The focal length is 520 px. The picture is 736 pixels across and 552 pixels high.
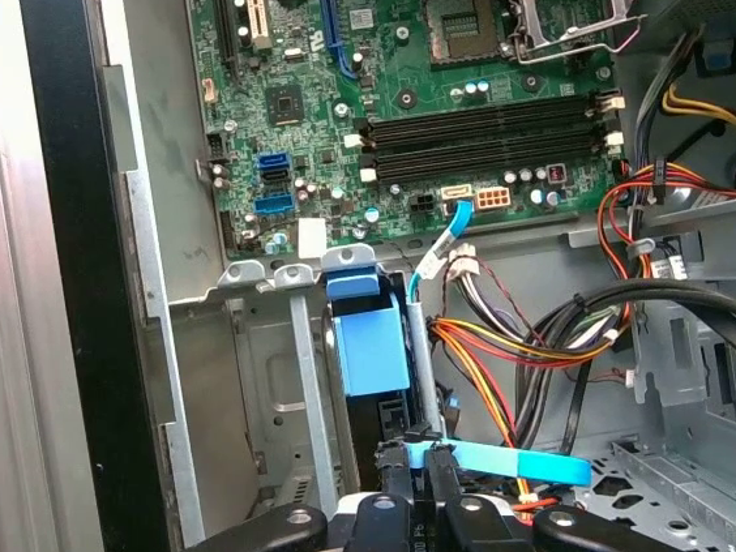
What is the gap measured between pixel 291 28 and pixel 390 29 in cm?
5.9

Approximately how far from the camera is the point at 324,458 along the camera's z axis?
0.552ft

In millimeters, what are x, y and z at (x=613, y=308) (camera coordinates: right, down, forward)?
(134, 18, 277)

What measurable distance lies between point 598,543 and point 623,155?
0.267m

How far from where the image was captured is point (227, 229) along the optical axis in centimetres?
29.8

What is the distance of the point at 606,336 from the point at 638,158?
11.0cm

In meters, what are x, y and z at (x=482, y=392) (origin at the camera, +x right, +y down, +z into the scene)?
(0.055, 0.056, 0.248)

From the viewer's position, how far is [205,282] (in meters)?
0.274

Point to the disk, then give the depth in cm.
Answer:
(367, 339), 16.4 cm

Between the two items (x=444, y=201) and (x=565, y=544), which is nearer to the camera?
(x=565, y=544)

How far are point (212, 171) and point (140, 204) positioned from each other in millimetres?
156

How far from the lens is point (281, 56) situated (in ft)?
1.004

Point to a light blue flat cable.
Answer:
(508, 465)

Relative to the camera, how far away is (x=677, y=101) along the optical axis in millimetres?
269

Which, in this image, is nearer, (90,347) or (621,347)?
(90,347)

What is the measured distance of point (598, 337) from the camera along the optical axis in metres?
0.271

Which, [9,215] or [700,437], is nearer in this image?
[700,437]

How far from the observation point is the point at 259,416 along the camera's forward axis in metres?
0.318

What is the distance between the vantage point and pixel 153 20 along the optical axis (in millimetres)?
256
